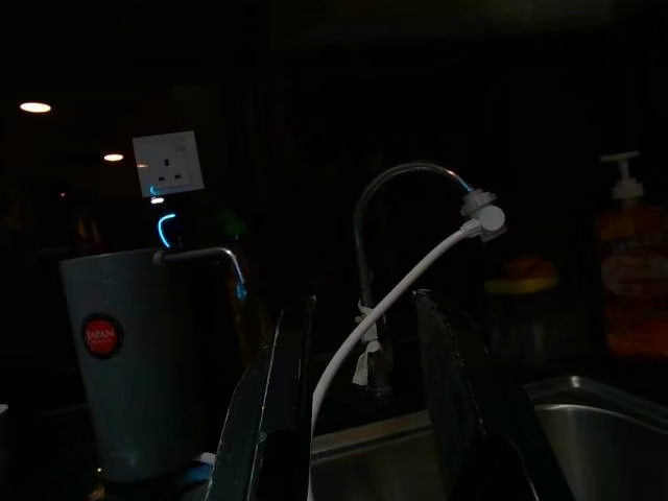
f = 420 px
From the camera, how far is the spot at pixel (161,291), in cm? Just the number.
46.0
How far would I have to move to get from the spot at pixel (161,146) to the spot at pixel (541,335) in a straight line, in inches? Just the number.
23.9
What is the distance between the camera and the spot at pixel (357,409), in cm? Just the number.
54.1
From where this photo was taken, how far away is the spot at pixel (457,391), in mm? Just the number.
74
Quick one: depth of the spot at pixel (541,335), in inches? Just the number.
22.8
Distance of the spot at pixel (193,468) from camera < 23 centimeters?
No.
